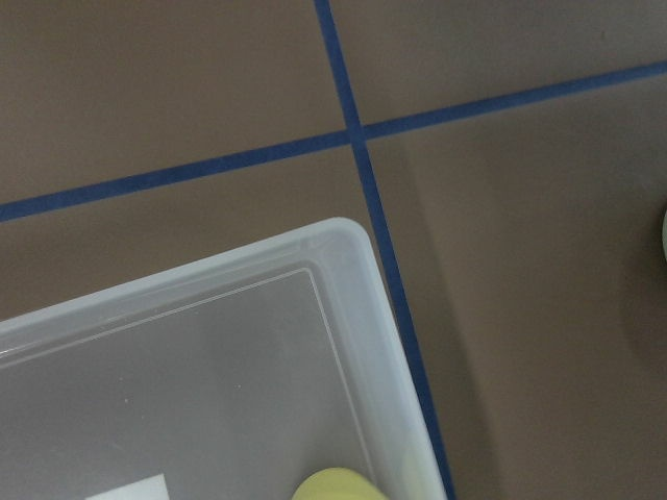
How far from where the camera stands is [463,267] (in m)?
0.329

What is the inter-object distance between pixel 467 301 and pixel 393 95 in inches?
5.84

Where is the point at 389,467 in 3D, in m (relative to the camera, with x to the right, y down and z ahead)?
(0.035, 0.137, 0.309)

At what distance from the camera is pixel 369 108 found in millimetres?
325

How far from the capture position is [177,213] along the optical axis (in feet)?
0.983

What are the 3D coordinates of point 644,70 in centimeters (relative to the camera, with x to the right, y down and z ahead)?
(23.4, -13.8, 36.4)

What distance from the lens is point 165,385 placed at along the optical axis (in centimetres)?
29.1

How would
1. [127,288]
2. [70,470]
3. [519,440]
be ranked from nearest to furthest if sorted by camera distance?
1. [127,288]
2. [70,470]
3. [519,440]

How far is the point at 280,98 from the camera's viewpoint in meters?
0.315

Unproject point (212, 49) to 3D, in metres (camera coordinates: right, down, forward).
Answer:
(-0.078, -0.130, 0.309)

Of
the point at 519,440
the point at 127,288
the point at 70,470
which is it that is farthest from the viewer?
the point at 519,440

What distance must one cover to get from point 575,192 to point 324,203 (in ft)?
0.599

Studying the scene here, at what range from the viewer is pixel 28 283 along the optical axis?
28.3 cm

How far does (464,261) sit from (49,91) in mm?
282

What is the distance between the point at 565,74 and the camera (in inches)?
13.84

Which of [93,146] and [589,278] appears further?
[589,278]

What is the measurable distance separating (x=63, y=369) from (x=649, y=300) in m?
0.396

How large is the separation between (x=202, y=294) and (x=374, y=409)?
0.130 metres

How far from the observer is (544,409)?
0.333 m

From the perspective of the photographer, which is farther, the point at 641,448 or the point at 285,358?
the point at 641,448

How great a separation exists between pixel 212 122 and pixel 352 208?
10.5 centimetres

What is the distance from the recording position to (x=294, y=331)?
1.004 feet
